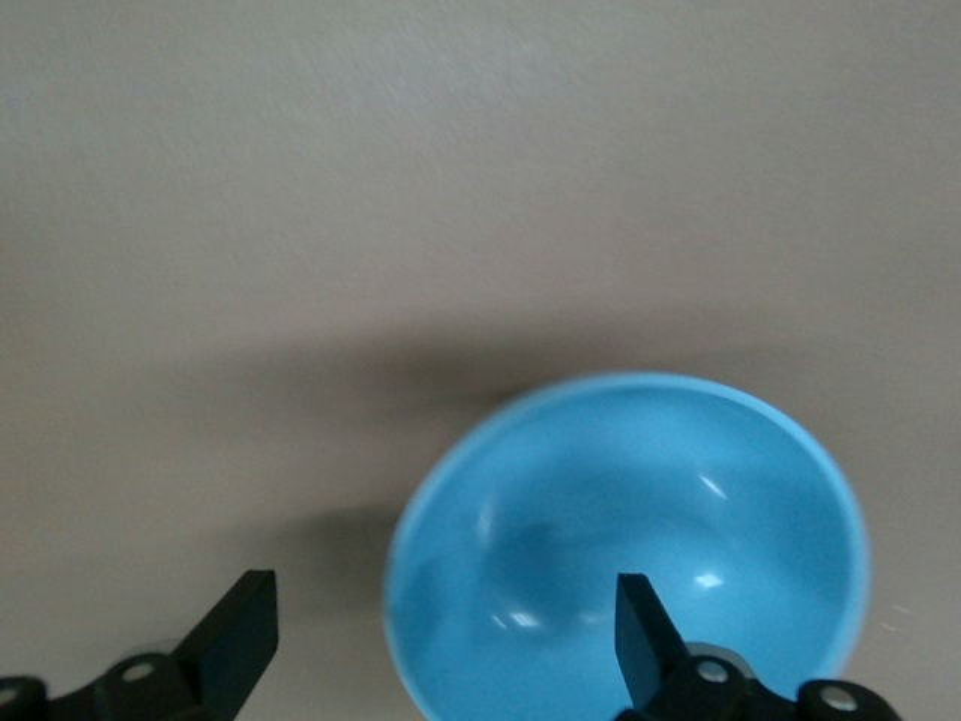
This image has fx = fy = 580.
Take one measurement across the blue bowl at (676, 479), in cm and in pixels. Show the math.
Actual span ≈ 13.4 cm
Edge pixels: (392, 547), (867, 547)
Span in the image = 867 - 392 = 475 px
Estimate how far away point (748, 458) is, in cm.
17.9
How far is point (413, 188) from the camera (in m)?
0.183
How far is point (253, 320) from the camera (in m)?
0.191
